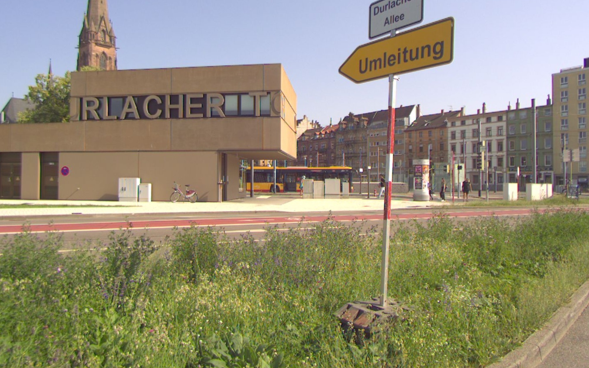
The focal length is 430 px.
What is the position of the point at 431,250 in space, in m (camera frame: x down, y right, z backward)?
(1.00, 2.14, -6.98)

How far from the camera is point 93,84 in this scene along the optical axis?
24.8 m

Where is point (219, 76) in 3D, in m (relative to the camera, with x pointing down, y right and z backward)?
(-5.87, -4.29, -24.01)

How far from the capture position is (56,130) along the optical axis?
82.3 feet

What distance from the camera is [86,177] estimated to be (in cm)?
2491

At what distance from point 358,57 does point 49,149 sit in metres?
26.3

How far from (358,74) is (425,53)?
29.5 inches

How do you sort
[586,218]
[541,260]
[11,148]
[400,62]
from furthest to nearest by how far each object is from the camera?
[11,148]
[586,218]
[541,260]
[400,62]

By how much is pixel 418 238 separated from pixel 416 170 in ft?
79.3

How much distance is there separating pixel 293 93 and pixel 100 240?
2460cm

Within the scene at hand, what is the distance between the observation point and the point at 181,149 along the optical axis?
2431 cm

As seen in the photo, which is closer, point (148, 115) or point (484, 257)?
point (484, 257)

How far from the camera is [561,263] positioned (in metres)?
6.47

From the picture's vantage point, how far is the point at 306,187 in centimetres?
3246

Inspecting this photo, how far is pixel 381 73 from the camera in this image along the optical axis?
3.97 metres

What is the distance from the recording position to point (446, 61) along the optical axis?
334 centimetres

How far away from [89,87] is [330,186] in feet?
57.8

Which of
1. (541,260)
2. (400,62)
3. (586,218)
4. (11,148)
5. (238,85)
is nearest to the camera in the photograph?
(400,62)

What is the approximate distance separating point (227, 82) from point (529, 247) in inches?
756

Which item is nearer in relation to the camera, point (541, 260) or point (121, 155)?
point (541, 260)

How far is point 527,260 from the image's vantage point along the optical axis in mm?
6707

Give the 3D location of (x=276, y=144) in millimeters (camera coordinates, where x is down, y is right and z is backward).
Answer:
(-2096, -1042, -23761)

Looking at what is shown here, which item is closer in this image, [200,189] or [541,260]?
[541,260]
